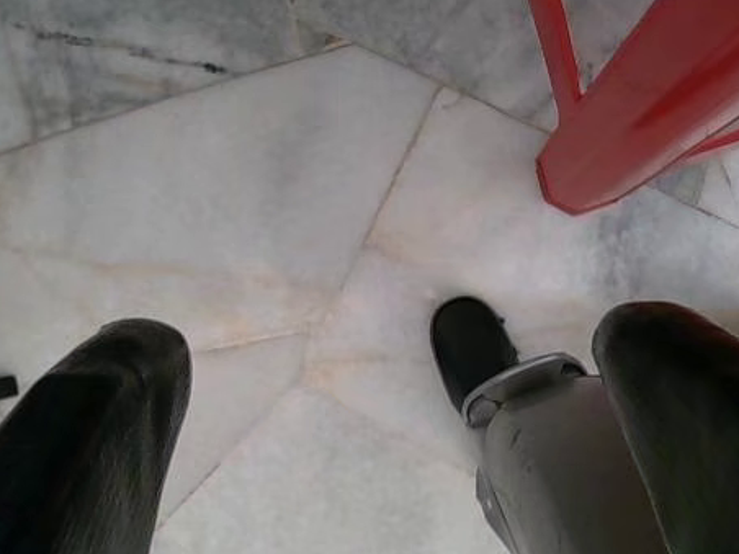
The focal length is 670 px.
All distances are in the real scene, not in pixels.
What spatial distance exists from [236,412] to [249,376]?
38mm

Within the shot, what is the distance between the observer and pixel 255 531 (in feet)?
2.123

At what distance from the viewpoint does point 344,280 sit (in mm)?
639

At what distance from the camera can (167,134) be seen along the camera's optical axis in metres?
0.649

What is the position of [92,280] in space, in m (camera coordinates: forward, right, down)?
(0.658, -0.275, 0.004)

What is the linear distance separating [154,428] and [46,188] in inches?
25.77

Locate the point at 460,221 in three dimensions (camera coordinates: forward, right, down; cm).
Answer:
(63.1, 8.5, -5.1)

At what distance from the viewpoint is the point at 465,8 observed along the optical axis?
626 mm

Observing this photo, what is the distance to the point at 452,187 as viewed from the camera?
0.631 m

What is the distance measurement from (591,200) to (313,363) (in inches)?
11.47

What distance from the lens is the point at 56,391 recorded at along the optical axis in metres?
0.071

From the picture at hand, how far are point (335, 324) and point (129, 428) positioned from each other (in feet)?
1.859

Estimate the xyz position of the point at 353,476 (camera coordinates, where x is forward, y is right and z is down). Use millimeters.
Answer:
(638, -15, 193)

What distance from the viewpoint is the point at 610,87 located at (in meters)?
0.420

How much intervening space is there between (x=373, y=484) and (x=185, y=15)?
0.484m

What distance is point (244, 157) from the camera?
0.644 m

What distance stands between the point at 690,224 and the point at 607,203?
0.093 metres

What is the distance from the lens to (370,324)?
637mm
